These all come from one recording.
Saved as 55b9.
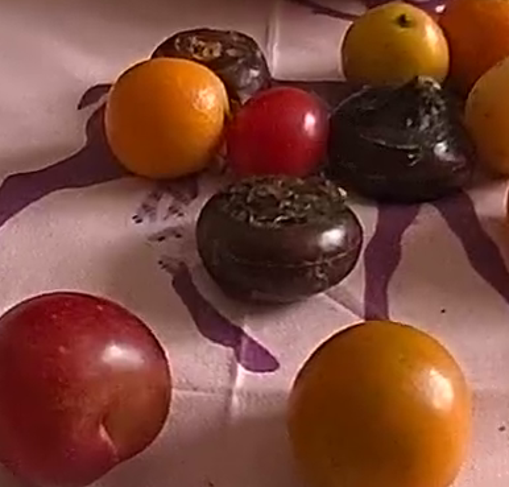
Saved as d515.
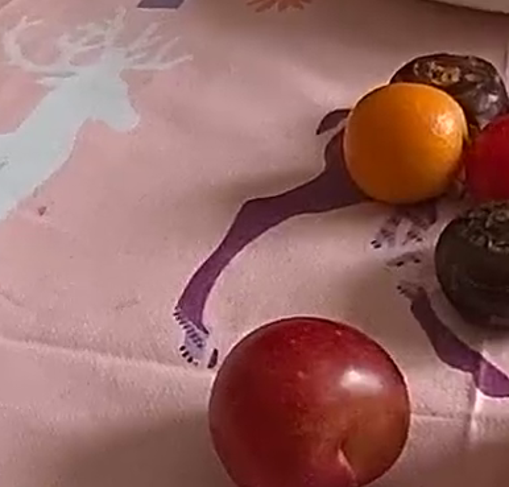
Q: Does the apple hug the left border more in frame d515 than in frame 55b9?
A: no
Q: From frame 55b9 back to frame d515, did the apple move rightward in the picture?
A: yes
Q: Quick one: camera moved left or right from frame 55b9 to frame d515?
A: left
